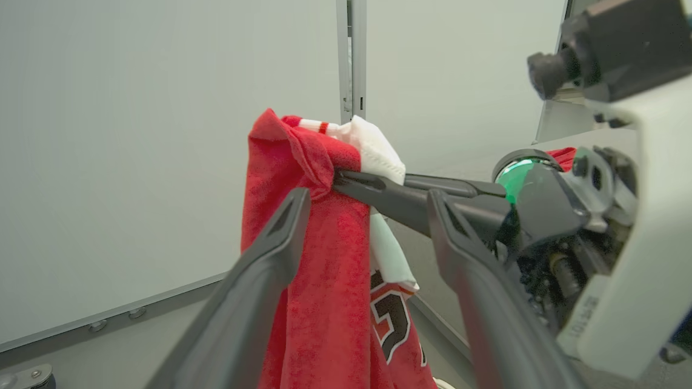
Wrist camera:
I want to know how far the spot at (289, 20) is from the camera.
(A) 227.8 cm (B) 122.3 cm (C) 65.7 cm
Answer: C
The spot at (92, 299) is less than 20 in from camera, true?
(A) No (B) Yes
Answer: A
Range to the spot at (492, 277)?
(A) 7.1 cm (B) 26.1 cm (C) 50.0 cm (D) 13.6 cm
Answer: A
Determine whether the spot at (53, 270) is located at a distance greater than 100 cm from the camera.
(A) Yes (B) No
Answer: B
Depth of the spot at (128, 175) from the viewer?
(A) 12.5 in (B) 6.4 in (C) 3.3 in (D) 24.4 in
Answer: D
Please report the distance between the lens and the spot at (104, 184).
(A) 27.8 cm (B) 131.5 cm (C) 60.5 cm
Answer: C
